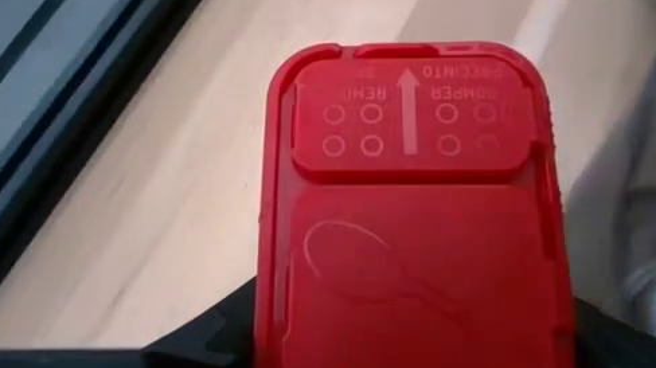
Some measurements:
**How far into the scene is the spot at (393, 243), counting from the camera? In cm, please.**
Its depth is about 6.4 cm.

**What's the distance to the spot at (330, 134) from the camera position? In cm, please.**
6.9 cm.

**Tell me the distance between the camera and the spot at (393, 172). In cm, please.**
Roughly 6.7 cm.

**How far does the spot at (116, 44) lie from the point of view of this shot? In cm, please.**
The camera is 19.5 cm from the spot at (116, 44).

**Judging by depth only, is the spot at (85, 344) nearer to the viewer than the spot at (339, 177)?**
No.

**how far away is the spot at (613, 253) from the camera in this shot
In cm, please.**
The spot at (613, 253) sits about 15.2 cm away.

